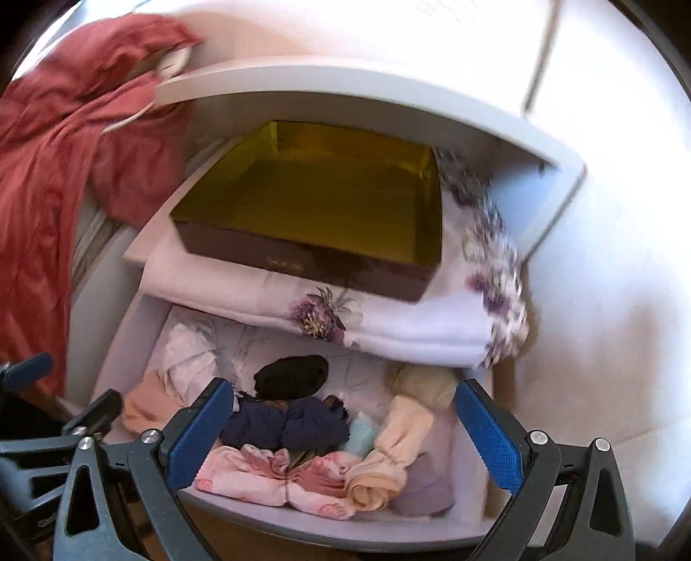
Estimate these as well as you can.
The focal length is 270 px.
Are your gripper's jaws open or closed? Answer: The gripper is open.
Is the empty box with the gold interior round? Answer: No, the box with the gold interior is rectangular.
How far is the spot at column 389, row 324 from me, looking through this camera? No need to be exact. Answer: In camera coordinates, the spot at column 389, row 324 has a depth of 28 cm.
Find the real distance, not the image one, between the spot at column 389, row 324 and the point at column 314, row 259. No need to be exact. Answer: Going straight from the spot at column 389, row 324 to the point at column 314, row 259 covers 10 cm.
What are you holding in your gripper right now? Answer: Nothing is held between the gripper's jaws.
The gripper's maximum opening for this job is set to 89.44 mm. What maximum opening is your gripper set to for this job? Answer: 89.44 mm
